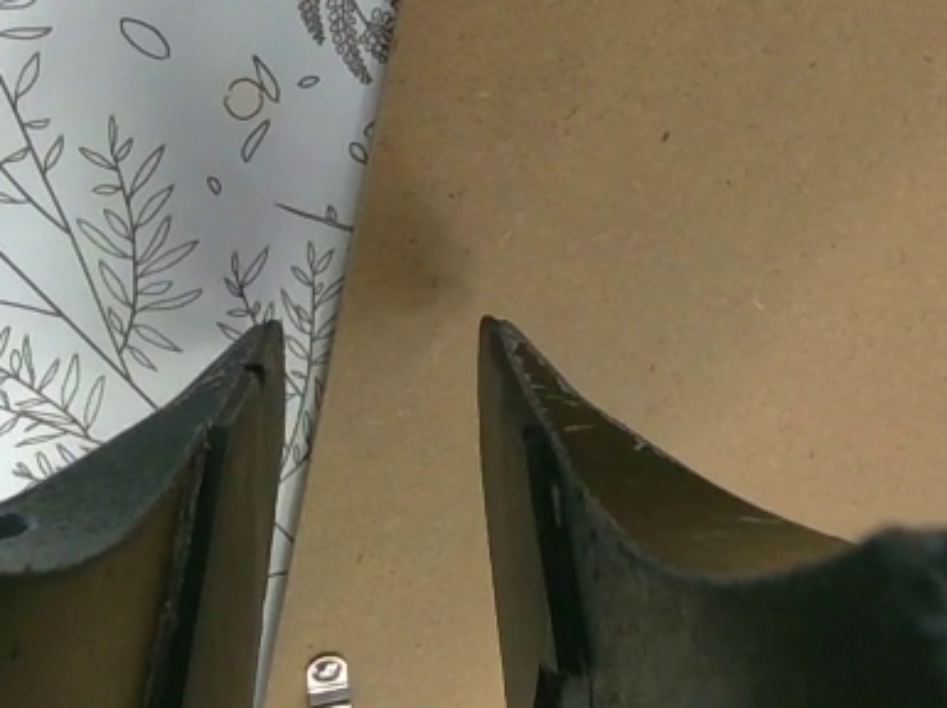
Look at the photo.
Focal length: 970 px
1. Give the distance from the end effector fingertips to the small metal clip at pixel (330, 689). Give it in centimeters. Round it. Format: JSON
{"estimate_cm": 8}
